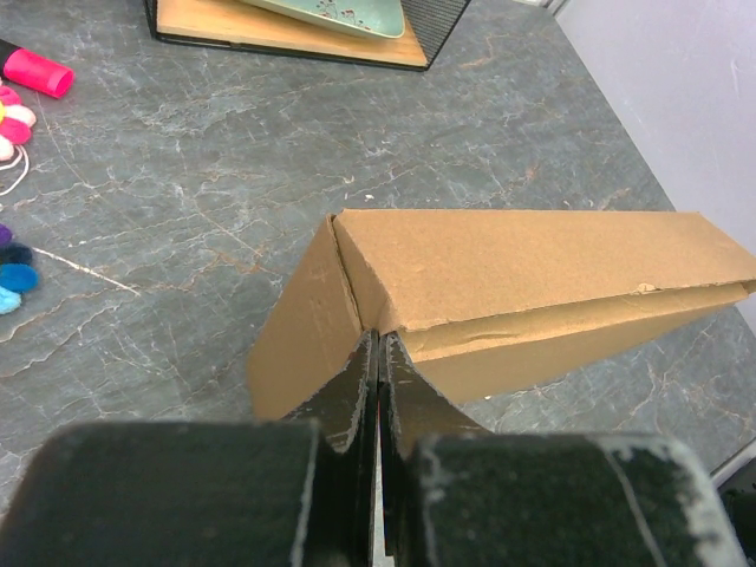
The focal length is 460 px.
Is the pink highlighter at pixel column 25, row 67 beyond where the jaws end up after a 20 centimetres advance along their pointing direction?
Yep

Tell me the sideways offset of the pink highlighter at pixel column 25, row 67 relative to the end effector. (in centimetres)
left 24.8

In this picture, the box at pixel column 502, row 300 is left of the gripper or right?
right

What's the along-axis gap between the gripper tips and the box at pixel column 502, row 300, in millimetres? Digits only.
17

